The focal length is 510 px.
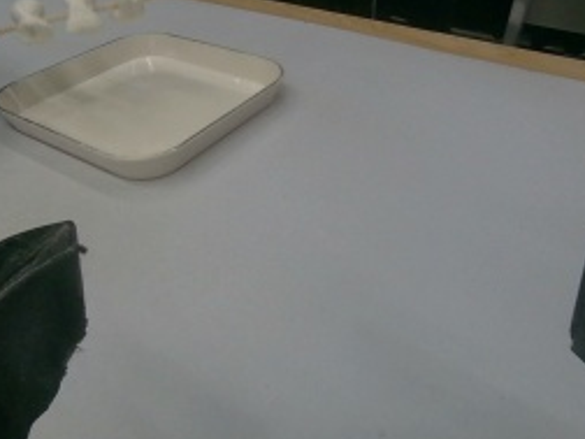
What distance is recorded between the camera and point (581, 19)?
57.60 inches

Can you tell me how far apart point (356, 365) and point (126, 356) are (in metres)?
0.087

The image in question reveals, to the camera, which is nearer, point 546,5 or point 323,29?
point 323,29

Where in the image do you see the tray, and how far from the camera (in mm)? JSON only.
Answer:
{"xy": [133, 168], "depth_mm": 265}

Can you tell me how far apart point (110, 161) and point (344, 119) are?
14.9cm

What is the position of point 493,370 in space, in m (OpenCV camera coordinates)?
(0.074, 0.056, 0.189)

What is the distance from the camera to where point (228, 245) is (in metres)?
0.238

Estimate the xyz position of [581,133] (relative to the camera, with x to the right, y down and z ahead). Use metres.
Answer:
(0.179, -0.053, 0.317)

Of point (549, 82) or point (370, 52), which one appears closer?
point (549, 82)

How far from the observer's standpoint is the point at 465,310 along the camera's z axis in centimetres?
21.0

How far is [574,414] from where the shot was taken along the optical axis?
0.578ft

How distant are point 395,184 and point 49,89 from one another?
0.812 ft

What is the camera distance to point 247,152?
299 millimetres

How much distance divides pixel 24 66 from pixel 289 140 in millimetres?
240

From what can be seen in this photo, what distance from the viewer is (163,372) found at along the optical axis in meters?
0.186

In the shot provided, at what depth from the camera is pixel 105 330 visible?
20.0 centimetres

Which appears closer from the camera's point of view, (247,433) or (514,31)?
(247,433)

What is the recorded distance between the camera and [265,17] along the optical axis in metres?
0.477
